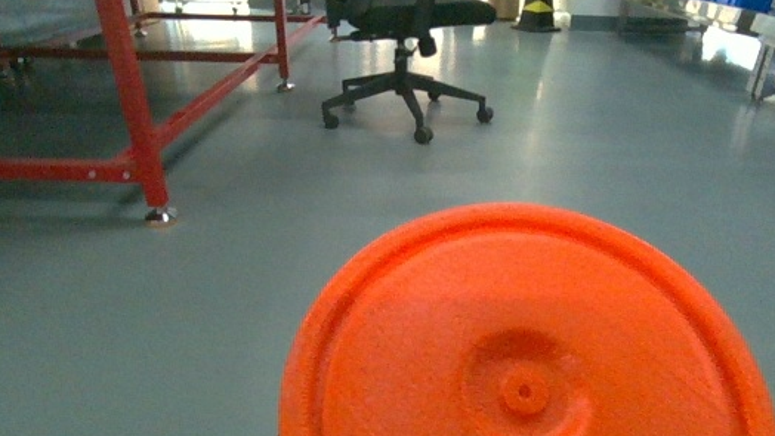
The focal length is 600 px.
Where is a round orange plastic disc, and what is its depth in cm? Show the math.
Position in the image: (527, 423)
Opposite edges: (281, 411), (771, 411)
Size in pixels = 771 - 281 = 490 px
True size ~ 5.3 cm
Distance = focal length * true size / size in pixels = 600 * 5.3 / 490 = 6.5 cm
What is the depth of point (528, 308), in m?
0.064
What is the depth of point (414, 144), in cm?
203.7
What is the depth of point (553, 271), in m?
0.065
